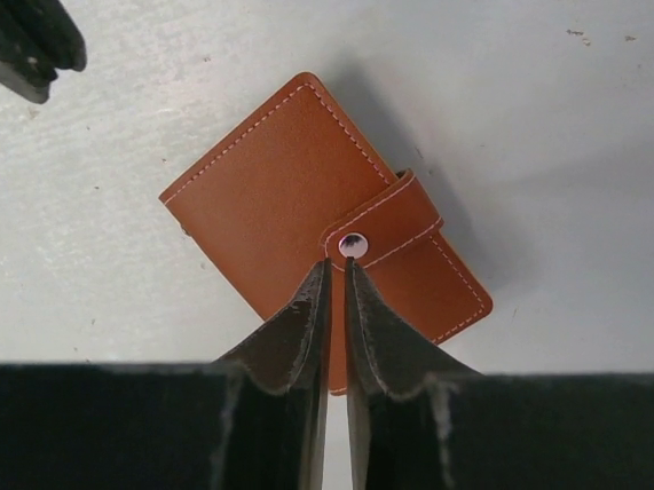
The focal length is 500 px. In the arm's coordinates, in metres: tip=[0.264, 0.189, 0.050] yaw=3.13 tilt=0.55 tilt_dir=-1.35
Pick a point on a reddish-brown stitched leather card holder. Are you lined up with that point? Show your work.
Reddish-brown stitched leather card holder: at (292, 187)
Going straight down, the gripper lands at: (344, 248)
Error right in the picture ~ -0.018 m
Error up in the picture ~ 0.019 m
Picture right, in the arm's axes = (cos(yaw), sin(yaw)) = (cos(3.13), sin(3.13)) = (-1.000, 0.012)
Picture up, in the arm's axes = (-sin(yaw), cos(yaw)) = (-0.012, -1.000)
Move = error right * picture right + error up * picture up = -0.018 * (-1.000, 0.012) + 0.019 * (-0.012, -1.000) = (0.018, -0.019) m
New position = tip + move = (0.264, 0.189) + (0.018, -0.019) = (0.282, 0.170) m
Length of the move = sqrt(0.018**2 + (-0.019)**2) = 0.026 m
Lined up (within 0.02 m)? 0.026 >= 0.02, so no
